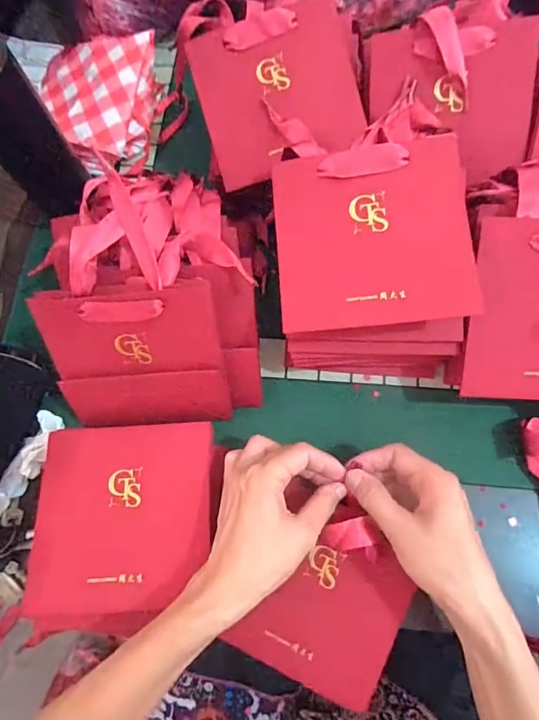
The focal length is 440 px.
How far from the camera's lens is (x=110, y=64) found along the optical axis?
480mm

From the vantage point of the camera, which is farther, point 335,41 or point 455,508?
point 335,41

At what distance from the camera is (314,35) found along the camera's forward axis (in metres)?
0.393

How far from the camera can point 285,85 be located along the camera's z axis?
0.399 meters

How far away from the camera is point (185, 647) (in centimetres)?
27.3

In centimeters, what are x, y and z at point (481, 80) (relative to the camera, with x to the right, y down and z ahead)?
(18.9, -24.9, 38.9)

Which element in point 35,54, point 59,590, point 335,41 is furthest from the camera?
point 35,54

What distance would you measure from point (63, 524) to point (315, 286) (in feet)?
0.882

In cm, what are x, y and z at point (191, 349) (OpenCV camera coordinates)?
(-6.5, -0.9, 36.3)

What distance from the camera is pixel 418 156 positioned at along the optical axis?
12.88 inches

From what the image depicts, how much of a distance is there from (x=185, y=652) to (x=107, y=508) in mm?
127

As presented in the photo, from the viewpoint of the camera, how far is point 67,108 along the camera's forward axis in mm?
496

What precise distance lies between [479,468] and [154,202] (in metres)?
0.359

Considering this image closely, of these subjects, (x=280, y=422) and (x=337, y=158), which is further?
(x=280, y=422)

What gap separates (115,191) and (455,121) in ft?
1.014

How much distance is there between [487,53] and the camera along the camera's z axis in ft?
1.248

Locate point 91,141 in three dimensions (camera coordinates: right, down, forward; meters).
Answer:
(-0.192, -0.235, 0.469)

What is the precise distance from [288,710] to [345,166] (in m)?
0.486

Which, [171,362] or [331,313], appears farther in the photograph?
[171,362]

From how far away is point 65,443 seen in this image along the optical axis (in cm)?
36.6

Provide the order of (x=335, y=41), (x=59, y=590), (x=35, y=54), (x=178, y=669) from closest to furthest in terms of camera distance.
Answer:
(x=178, y=669) → (x=59, y=590) → (x=335, y=41) → (x=35, y=54)

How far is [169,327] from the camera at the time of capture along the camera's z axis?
0.351 m

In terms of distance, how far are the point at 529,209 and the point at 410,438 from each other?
0.206m
